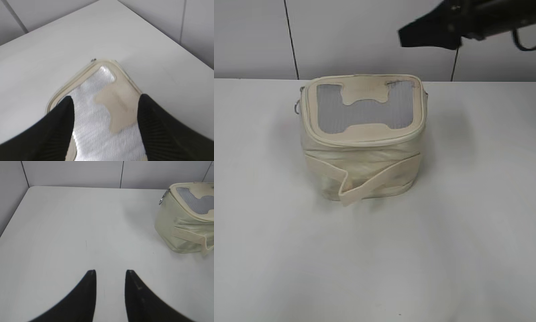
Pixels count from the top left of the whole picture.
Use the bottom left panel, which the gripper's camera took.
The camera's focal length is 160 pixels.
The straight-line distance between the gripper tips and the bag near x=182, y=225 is 352 mm.
